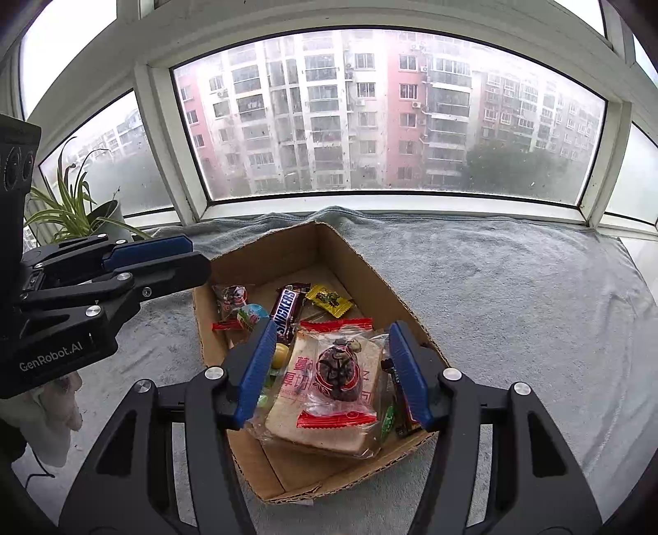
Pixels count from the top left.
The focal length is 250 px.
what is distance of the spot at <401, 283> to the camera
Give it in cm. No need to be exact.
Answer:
Its depth is about 30cm.
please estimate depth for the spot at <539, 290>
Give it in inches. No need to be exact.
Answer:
I'd estimate 10in.
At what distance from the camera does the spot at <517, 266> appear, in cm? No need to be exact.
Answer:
Estimated at 30cm.
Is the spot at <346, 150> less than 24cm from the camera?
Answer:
no
